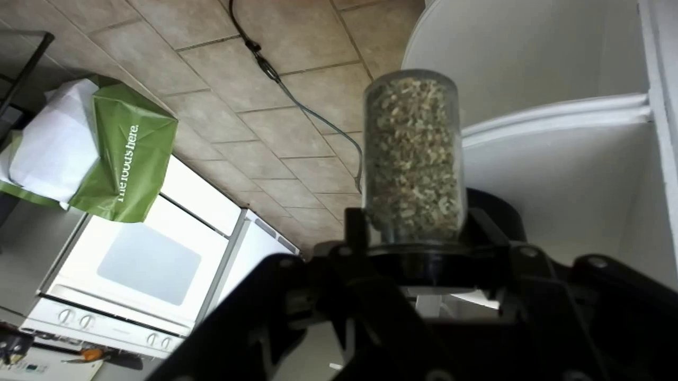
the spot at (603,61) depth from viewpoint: 51 centimetres.
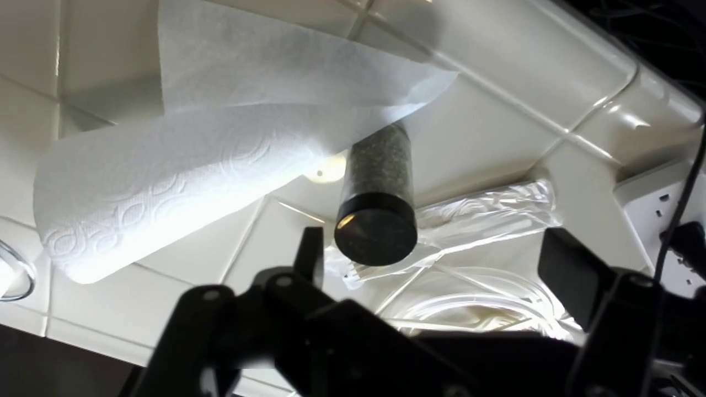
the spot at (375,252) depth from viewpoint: 22 centimetres.
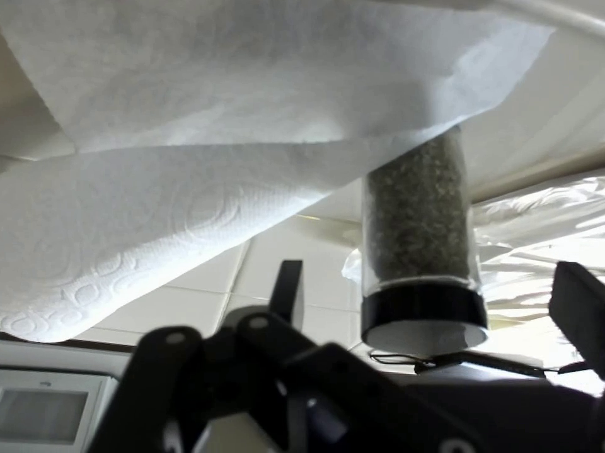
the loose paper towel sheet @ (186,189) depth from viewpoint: 17 centimetres.
